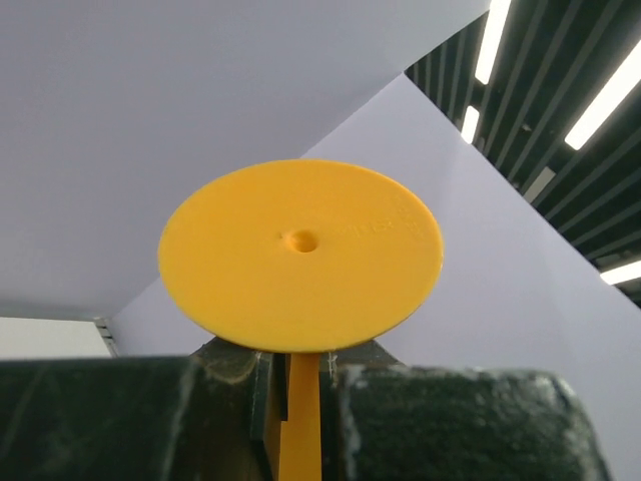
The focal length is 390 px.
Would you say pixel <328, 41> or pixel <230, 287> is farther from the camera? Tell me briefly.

Pixel <328, 41> is further away.

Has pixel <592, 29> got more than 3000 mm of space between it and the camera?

no

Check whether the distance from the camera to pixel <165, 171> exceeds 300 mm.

yes

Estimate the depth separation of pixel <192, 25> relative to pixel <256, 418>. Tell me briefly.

by 479 mm

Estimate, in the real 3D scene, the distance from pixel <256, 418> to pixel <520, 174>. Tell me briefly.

It's about 3888 mm.

